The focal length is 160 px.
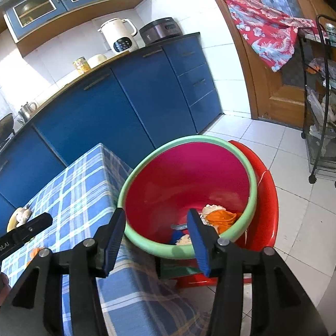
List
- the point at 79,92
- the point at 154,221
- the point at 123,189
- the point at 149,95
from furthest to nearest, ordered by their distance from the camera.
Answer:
the point at 149,95 > the point at 79,92 > the point at 154,221 > the point at 123,189

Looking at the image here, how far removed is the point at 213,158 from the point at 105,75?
0.671 metres

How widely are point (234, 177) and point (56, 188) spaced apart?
484 millimetres

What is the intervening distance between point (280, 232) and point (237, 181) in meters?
0.501

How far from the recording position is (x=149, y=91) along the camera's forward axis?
83.5 centimetres

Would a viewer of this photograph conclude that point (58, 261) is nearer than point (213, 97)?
Yes

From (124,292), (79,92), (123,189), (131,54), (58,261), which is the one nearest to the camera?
(58,261)

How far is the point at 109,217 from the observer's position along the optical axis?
234mm

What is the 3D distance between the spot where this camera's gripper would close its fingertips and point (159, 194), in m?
0.261

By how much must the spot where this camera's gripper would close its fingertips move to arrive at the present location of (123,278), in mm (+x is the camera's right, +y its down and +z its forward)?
(-43, 94, 24)

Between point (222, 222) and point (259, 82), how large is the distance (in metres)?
1.055

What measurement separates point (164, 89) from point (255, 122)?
0.767 metres

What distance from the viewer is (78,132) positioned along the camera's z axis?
658 mm

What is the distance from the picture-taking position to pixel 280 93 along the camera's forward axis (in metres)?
0.815

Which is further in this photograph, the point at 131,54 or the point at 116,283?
the point at 131,54

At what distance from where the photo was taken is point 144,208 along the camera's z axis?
343 mm

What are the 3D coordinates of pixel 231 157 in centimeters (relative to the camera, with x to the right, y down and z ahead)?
(12.3, -2.2, 29.2)

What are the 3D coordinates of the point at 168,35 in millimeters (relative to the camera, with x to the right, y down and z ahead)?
(26, -986, 884)

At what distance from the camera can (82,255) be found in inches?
2.35

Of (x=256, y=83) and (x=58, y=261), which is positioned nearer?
(x=58, y=261)

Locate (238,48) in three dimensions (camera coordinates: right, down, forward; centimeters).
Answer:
(49.6, -81.7, 77.5)

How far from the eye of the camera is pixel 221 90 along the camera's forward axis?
3.899 ft

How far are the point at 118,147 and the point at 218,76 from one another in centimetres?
97.6

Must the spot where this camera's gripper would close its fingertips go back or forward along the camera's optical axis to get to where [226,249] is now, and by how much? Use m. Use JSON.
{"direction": "back", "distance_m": 0.058}

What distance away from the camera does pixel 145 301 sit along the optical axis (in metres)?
0.128

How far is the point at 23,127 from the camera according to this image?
466 millimetres

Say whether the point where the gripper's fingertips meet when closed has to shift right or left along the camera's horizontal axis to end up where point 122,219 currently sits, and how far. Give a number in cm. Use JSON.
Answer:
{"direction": "left", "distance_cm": 2.4}
